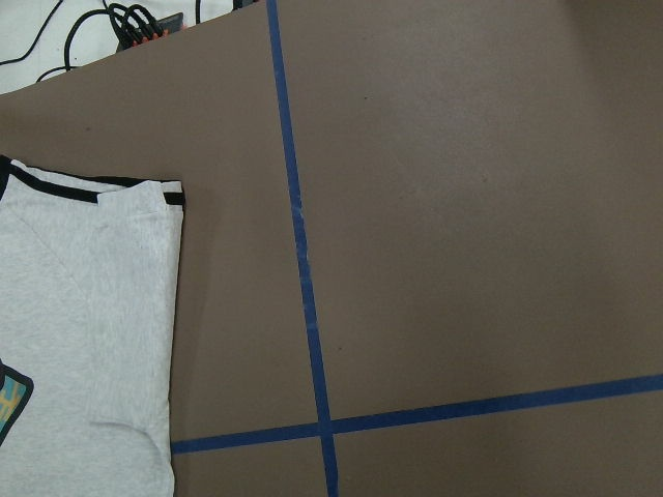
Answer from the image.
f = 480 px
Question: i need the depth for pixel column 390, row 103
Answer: 41.1 cm

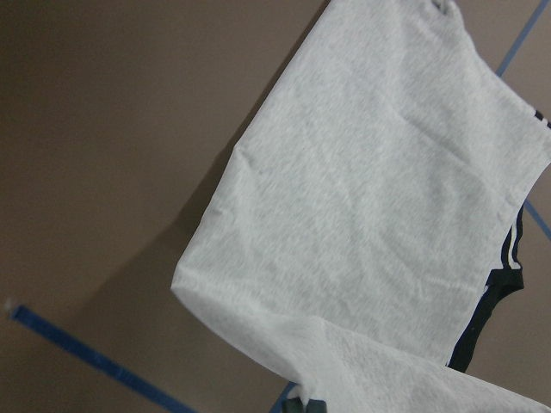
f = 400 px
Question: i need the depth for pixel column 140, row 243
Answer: 31.6 cm

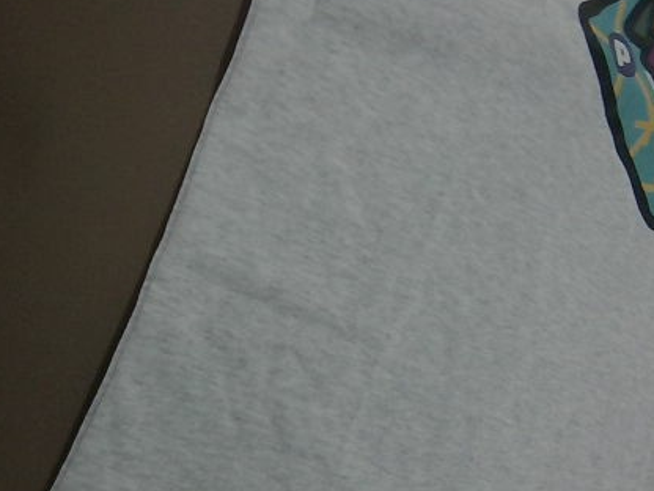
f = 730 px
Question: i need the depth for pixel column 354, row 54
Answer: 31.4 cm

